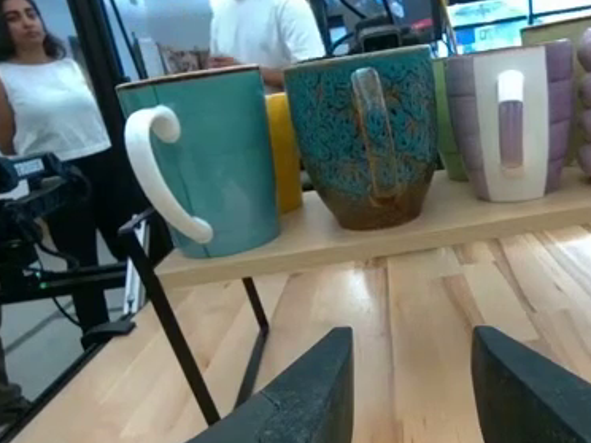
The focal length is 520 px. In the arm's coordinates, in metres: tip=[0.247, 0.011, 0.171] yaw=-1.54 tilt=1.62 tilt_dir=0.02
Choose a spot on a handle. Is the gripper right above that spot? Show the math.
Handle: pixel (367, 92)
Going straight down, the gripper lands: below the image
Gap right in the image ~ -0.006 m
Gap up in the image ~ 0.216 m
Image right, in the arm's axes = (cos(yaw), sin(yaw)) = (cos(-1.54), sin(-1.54)) = (0.031, -1.000)
Image up, in the arm's axes = (-sin(yaw), cos(yaw)) = (1.000, 0.031)
Move = gap right * image right + gap up * image up = -0.006 * (0.031, -1.000) + 0.216 * (1.000, 0.031) = (0.216, 0.013) m
Target = tip + move = (0.247, 0.011) + (0.216, 0.013) = (0.463, 0.024) m
Length of the move = sqrt(0.216**2 + 0.013**2) = 0.216 m
Lined up (within 0.02 m)? 0.216 >= 0.02, so no
